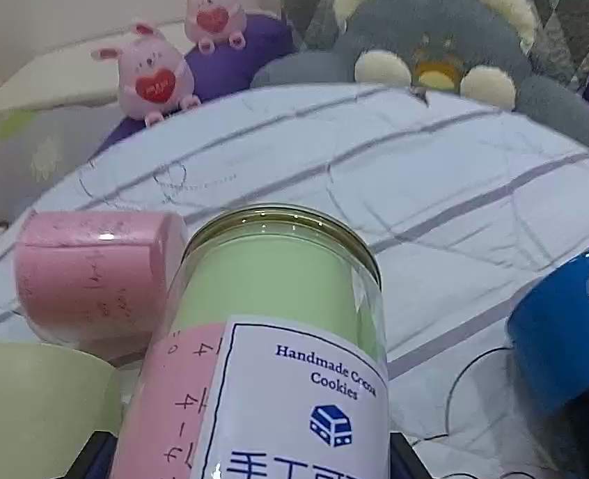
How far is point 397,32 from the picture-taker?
2.135 ft

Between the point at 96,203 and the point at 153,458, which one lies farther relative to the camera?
the point at 96,203

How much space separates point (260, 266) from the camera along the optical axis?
0.107 m

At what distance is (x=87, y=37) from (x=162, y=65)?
3.408 feet

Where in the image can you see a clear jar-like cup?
(254, 432)

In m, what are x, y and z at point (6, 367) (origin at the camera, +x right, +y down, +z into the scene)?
(-0.094, 0.038, 0.113)

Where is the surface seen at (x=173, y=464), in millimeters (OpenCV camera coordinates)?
(-22, 40, 68)

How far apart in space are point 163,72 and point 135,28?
78mm

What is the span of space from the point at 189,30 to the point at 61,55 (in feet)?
2.885

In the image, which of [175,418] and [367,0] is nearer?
[175,418]

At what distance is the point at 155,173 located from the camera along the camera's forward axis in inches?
10.83

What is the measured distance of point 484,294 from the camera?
0.187m

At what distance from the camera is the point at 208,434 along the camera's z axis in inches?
2.84

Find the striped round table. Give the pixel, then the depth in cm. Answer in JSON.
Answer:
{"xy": [463, 188], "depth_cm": 23.3}

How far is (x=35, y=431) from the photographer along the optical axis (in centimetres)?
10.7

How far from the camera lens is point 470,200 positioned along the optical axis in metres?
0.226

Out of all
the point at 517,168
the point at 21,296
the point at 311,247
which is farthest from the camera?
the point at 517,168

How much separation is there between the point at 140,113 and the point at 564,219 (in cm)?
54.4

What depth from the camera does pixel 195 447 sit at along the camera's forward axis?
0.070m
